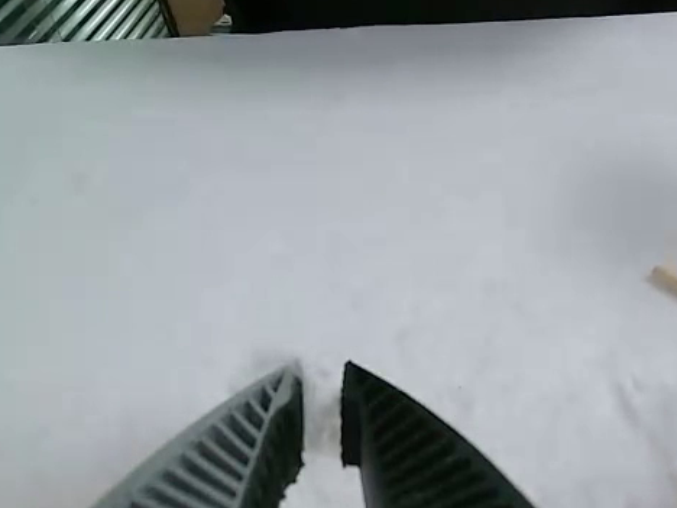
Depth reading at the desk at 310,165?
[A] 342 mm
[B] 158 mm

A

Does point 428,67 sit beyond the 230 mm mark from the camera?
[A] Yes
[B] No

A

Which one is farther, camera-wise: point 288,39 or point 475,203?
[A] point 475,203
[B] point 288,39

B

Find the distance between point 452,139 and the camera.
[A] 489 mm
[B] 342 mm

B

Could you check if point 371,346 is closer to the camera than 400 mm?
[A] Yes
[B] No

A

